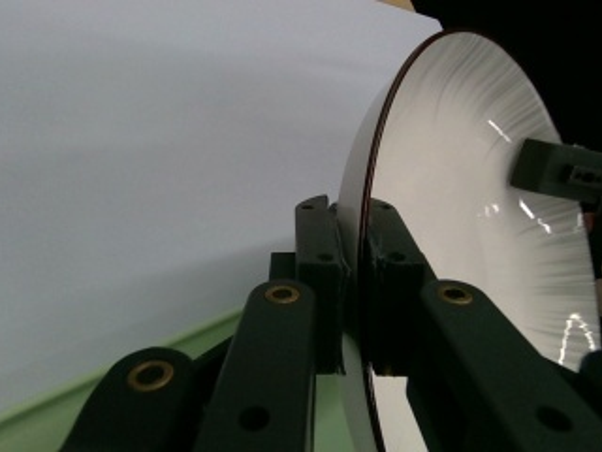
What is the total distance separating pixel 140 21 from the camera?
0.219 meters

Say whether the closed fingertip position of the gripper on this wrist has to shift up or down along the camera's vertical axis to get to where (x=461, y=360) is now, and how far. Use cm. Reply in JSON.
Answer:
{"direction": "down", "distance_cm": 1.8}

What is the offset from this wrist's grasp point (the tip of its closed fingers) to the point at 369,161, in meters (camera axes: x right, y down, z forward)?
(0.007, -0.018, -0.010)

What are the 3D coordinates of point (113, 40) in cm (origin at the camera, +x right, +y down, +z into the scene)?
(-9.5, -9.4, 20.5)

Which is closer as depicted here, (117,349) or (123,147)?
(117,349)

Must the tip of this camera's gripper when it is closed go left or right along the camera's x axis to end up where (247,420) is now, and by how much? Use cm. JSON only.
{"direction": "left", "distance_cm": 1.7}

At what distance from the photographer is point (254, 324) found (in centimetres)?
6.7

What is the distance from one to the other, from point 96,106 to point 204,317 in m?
0.109

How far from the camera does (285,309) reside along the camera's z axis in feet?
0.234

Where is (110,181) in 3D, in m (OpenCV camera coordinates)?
(-0.084, -0.019, 0.180)

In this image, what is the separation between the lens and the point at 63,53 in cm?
18.6

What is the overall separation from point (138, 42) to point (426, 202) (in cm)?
16.8

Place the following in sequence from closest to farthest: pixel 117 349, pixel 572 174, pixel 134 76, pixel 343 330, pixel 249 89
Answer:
pixel 343 330 < pixel 117 349 < pixel 572 174 < pixel 134 76 < pixel 249 89

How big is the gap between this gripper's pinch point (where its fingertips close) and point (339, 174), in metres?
0.171

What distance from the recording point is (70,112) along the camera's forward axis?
0.179m

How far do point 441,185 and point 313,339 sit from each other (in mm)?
134

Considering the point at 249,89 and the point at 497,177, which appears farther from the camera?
the point at 249,89

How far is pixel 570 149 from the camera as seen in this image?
0.581ft

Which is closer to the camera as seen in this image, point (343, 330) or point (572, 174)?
point (343, 330)

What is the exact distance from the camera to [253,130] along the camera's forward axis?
24.2cm

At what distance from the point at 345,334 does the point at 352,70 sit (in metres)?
0.289

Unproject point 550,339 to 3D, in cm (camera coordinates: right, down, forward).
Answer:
(12.5, 5.7, 20.4)

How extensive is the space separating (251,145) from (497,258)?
146mm

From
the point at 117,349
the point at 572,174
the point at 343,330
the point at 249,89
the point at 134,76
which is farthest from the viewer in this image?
the point at 249,89

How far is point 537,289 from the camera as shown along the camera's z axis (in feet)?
0.697

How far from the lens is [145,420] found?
52 mm
